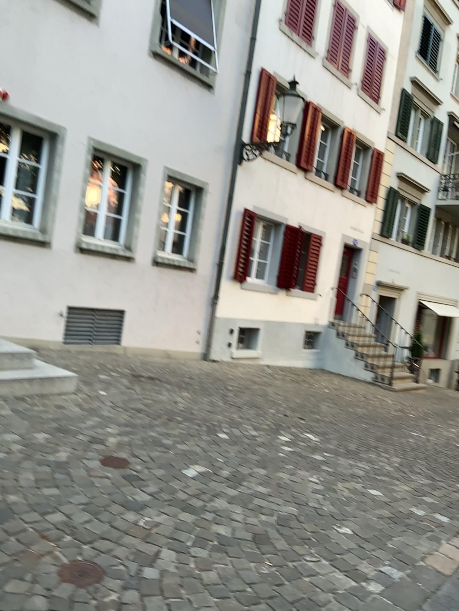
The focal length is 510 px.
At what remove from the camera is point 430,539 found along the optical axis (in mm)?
3133

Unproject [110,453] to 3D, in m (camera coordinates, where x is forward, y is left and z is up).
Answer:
(3.42, 0.79, -1.03)

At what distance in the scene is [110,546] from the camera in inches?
90.6

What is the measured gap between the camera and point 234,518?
2.84 metres

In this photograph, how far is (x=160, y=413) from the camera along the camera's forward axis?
15.5 ft

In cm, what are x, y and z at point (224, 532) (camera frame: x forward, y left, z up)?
(265, 2, -121)

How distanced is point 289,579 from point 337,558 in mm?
405

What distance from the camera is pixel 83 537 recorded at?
92.0 inches

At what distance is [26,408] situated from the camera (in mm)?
3934

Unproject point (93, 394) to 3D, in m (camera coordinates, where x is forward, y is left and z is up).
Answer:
(4.83, 1.28, -0.90)

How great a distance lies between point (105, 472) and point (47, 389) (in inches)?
68.0

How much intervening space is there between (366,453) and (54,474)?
9.75 ft

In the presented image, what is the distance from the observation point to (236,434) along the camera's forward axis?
4.55 meters

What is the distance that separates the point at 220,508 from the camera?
293 centimetres

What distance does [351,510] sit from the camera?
130 inches
